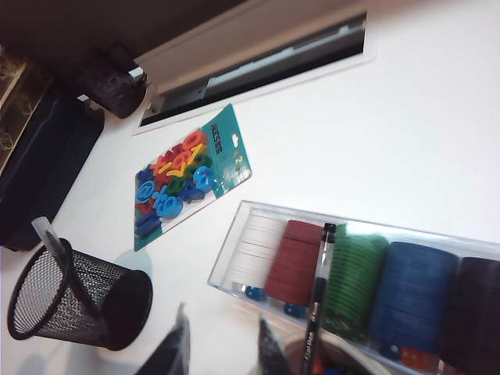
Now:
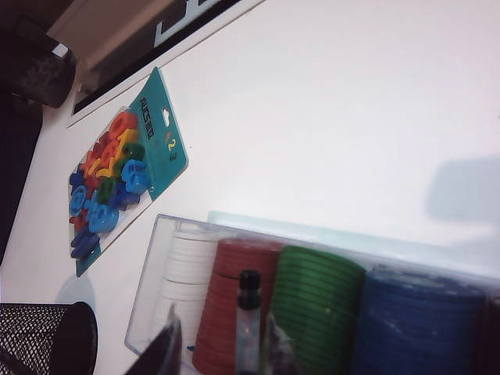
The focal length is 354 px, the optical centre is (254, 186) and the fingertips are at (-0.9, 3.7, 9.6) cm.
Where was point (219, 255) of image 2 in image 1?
[289, 227]
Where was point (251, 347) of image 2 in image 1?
[326, 266]
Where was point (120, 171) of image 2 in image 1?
[192, 173]
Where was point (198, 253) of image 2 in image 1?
[271, 227]
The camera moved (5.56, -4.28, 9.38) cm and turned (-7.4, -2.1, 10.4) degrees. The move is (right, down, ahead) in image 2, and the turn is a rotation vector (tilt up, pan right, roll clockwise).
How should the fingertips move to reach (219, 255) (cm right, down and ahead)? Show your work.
Match in image 1: (289, 227)
Lens distortion: small
Corrected for the turn = (289, 227) rotated by (7.4, 2.1, -10.4) degrees = (305, 173)
Parallax in x = 305 - 219 = 86 px
Pixels from centre = 305 - 254 = 51 px
Depth = (focal length · move right - pixels from centre · move ahead) / parallax = (354 · 5.56 - 51 · 9.38) / 86 = (1968.24 - 478.38) / 86 = 1489.86 / 86 = 17.3 cm
Right of the camera = (x - centre x) · depth / focal length = (219 - 254) · 17.3 / 354 = -1.7 cm
Down from the camera = (y - centre y) · depth / focal length = (255 - 186) · 17.3 / 354 = 3.4 cm
Offset = (right, down, depth) - fingertips = (-1.7, 3.4, 17.3) - (-0.9, 3.7, 9.6) = (-0.8, -0.3, 7.7) cm
If I closed now, would that point be between the fingertips? no
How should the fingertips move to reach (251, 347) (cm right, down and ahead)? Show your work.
Match in image 1: (326, 266)
Lens distortion: small
Corrected for the turn = (326, 266) rotated by (7.4, 2.1, -10.4) degrees = (347, 205)
Parallax in y = 205 - 347 = -142 px
Pixels from centre = 205 - 186 = 19 px
Depth = (focal length · move down - pixels from centre · move ahead) / parallax = (354 · (-4.28) - 19 · 9.38) / (-142) = (-1515.12 - 178.22) / (-142) = -1693.34 / (-142) = 11.9 cm
Right of the camera = (x - centre x) · depth / focal length = (251 - 254) · 11.9 / 354 = -0.1 cm
Down from the camera = (y - centre y) · depth / focal length = (347 - 186) · 11.9 / 354 = 5.4 cm
Offset = (right, down, depth) - fingertips = (-0.1, 5.4, 11.9) - (-0.9, 3.7, 9.6) = (0.8, 1.7, 2.3) cm
If I closed now, would that point be between the fingertips? no
